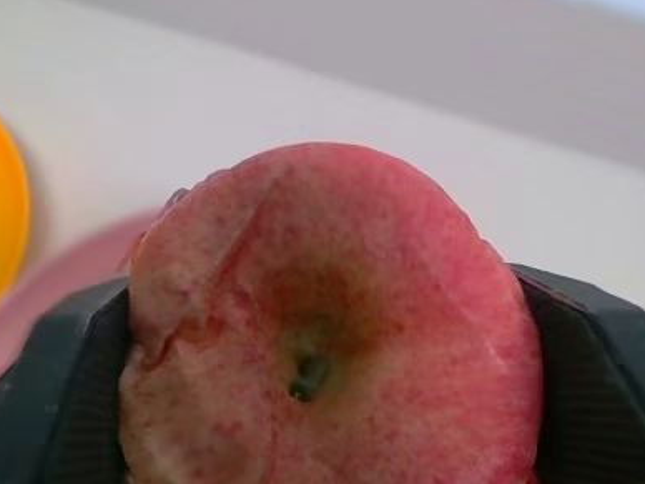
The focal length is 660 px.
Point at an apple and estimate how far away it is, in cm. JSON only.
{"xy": [328, 390], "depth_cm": 7.8}
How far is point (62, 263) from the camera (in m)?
0.221
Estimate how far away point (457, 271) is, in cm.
7.9
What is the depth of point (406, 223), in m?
0.080
